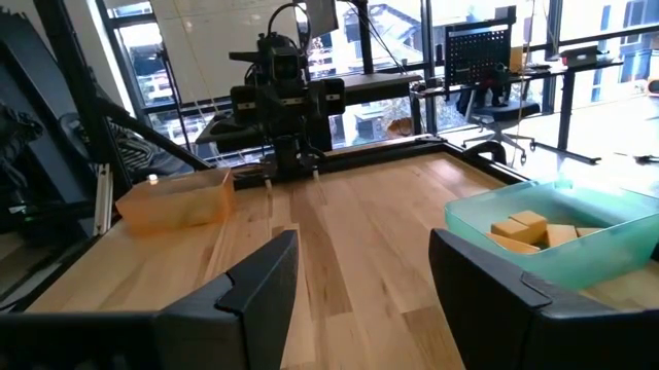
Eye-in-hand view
In this camera frame, is the teal bin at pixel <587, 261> above or below where the gripper is pointing, i.e. should it move up or down? Use a full sentence.
To point right at the teal bin, the image-frame shift for the gripper is down.
What about the plain tan block at pixel <561, 232>, within 50 centimetres of the jaw tips? Answer yes or no.
yes
How far ahead along the tool axis is the teal bin from the TCP? Measure in cm. Use a full sentence.
In the gripper's forward direction, the gap from the tips to the teal bin measures 16.6 centimetres.
How far do the fingertips need to slide left or right to match up with the teal bin? Measure in cm. Use a full sentence.
Centering the tool tip on the teal bin calls for a sideways translation of 22.1 centimetres right.
